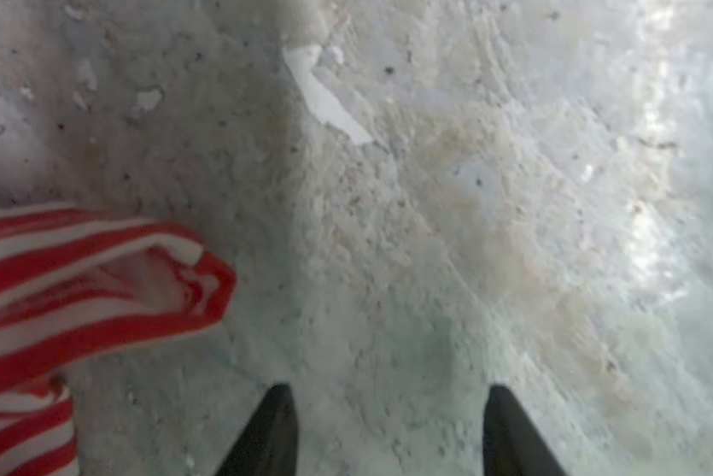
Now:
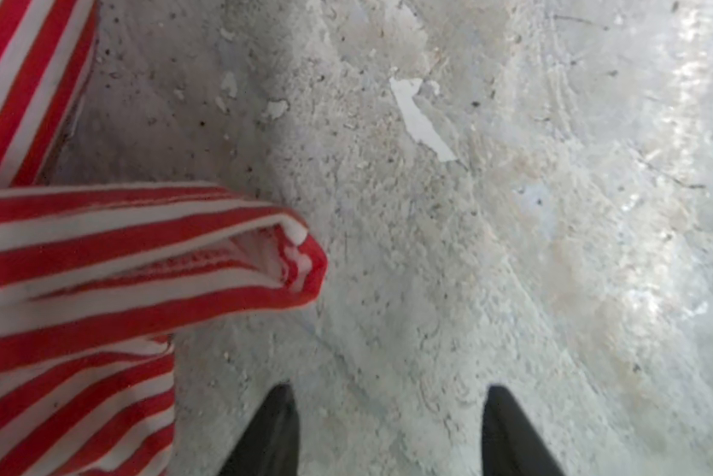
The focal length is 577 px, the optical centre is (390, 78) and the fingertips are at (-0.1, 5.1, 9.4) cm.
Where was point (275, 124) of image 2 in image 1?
[150, 119]
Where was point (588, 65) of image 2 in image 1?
[522, 8]
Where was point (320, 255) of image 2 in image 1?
[226, 272]
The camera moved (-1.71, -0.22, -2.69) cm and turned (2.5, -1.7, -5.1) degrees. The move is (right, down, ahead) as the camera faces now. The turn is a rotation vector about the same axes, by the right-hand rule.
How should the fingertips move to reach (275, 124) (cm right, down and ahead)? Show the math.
Same point in image 1: (150, 119)
Lens distortion: small
With the camera's turn undone = (150, 119) rotated by (-2.5, 1.7, 5.1) degrees = (165, 123)
Parallax in x = 165 - 275 = -110 px
Pixels from centre = 165 - 390 = -225 px
Depth = (focal length * move right - pixels from centre * move ahead) / parallax = (577 * (-1.71) - (-225) * (-2.69)) / (-110) = (-986.67 - 605.25) / (-110) = -1591.92 / (-110) = 14.5 cm
Right of the camera = (x - centre x) * depth / focal length = (275 - 390) * 14.5 / 577 = -2.9 cm
Down from the camera = (y - centre y) * depth / focal length = (124 - 78) * 14.5 / 577 = 1.2 cm
Offset = (right, down, depth) - fingertips = (-2.9, 1.2, 14.5) - (-0.1, 5.1, 9.4) = (-2.8, -3.9, 5.1) cm
Between the fingers? no
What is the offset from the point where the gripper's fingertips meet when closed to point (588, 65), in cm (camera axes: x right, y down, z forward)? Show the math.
Same point in image 1: (522, 8)
Lens distortion: small
With the camera's turn undone = (522, 8) rotated by (-2.5, 1.7, 5.1) degrees = (544, 46)
Parallax in x = 544 - 588 = -44 px
Pixels from centre = 544 - 390 = 154 px
Depth = (focal length * move right - pixels from centre * move ahead) / parallax = (577 * (-1.71) - 154 * (-2.69)) / (-44) = (-986.67 - (-414.26)) / (-44) = -572.41 / (-44) = 13.0 cm
Right of the camera = (x - centre x) * depth / focal length = (588 - 390) * 13.0 / 577 = 4.5 cm
Down from the camera = (y - centre y) * depth / focal length = (65 - 78) * 13.0 / 577 = -0.3 cm
Offset = (right, down, depth) - fingertips = (4.5, -0.3, 13.0) - (-0.1, 5.1, 9.4) = (4.6, -5.4, 3.6) cm
Between the fingers? no
